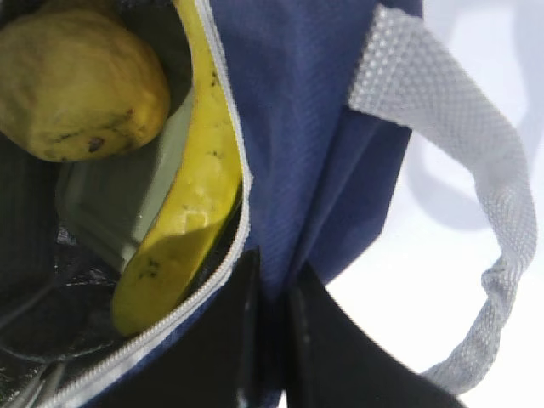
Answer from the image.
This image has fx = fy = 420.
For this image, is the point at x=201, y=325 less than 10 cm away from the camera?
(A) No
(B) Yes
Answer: B
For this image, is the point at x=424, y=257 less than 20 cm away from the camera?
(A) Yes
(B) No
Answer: B
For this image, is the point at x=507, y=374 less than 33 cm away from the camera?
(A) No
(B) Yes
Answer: B
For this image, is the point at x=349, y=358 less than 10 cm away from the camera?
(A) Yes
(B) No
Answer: A
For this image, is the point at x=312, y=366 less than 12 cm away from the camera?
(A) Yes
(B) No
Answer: A
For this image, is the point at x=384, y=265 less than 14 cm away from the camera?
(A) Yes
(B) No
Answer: B
